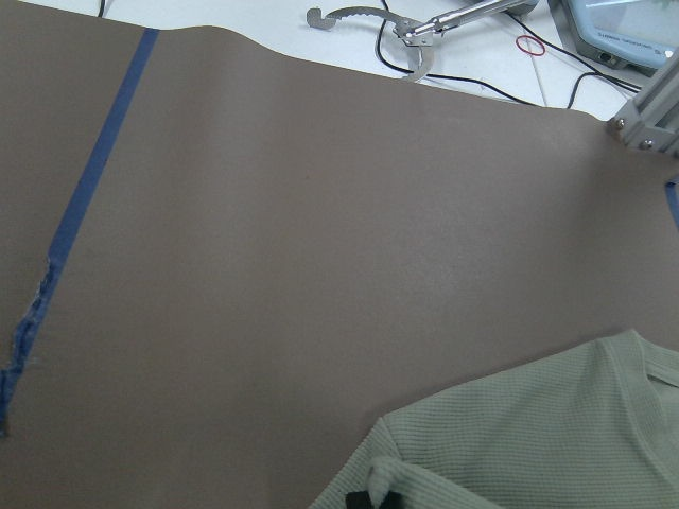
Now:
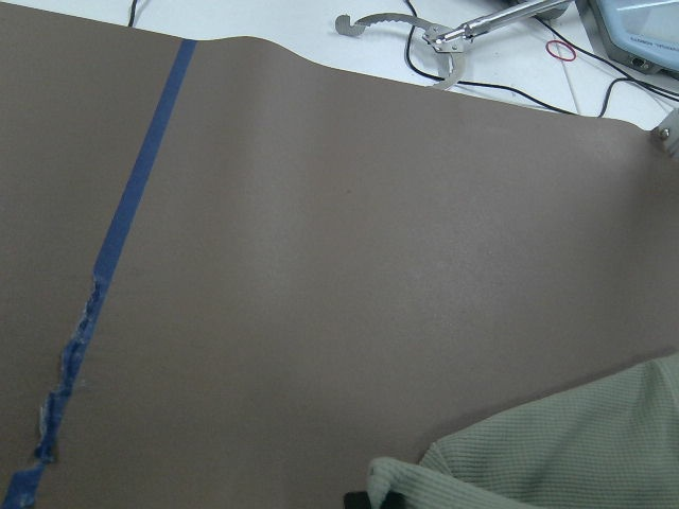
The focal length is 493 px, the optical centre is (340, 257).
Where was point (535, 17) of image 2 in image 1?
[505, 12]
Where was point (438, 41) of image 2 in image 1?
[408, 35]
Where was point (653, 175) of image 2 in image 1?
[608, 164]
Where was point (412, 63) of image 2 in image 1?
[382, 56]
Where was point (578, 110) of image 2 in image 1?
[546, 103]
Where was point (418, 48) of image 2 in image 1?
[389, 41]
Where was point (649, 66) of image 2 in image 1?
[616, 61]
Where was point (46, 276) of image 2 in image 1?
[0, 257]
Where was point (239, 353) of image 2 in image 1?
[192, 332]
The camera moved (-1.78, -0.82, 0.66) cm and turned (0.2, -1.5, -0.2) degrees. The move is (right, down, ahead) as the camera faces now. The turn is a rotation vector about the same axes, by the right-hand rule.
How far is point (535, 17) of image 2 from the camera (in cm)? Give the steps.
Match in image 1: (505, 12)
Lens distortion: small
Without the rotation = (505, 12) rotated by (-0.2, 1.5, 0.2) degrees = (520, 13)
Disparity in x = 520 − 535 = -15 px
Pixels from centre = 520 − 340 = 180 px
Depth = (focal length × move right − pixels from centre × move ahead) ÷ disparity = (493 × (-1.78) − 180 × 0.66) ÷ (-15) = (-877.54 − 118.8) ÷ (-15) = -996.34 ÷ (-15) = 66.4 cm
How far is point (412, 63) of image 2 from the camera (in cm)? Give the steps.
Match in image 1: (382, 56)
Lens distortion: small
Without the rotation = (382, 56) rotated by (-0.2, 1.5, 0.2) degrees = (396, 58)
Disparity in x = 396 − 412 = -16 px
Pixels from centre = 396 − 340 = 56 px
Depth = (focal length × move right − pixels from centre × move ahead) ÷ disparity = (493 × (-1.78) − 56 × 0.66) ÷ (-16) = (-877.54 − 36.96) ÷ (-16) = -914.5 ÷ (-16) = 57.2 cm
